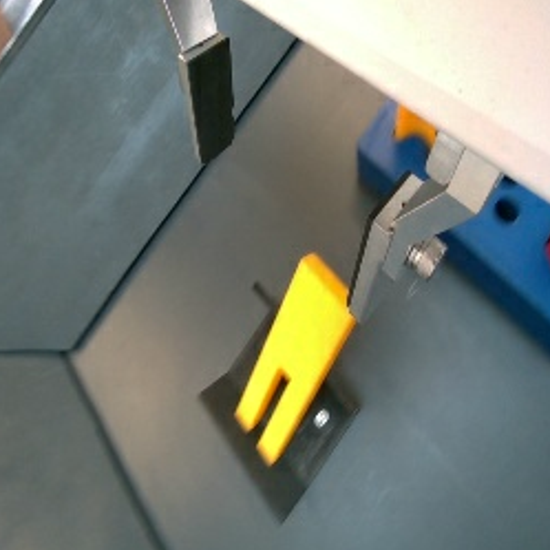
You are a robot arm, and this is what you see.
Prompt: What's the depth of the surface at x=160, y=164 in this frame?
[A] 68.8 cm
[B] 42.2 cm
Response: B

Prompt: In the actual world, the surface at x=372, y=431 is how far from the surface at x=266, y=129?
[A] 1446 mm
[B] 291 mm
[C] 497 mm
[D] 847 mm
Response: B

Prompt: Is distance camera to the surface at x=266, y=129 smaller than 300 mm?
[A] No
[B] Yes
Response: A

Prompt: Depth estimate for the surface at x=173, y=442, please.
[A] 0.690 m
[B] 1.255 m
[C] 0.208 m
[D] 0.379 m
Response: D

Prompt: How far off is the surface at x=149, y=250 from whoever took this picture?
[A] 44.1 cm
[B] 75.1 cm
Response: A

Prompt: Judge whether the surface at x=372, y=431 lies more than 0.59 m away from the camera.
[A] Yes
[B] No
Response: B

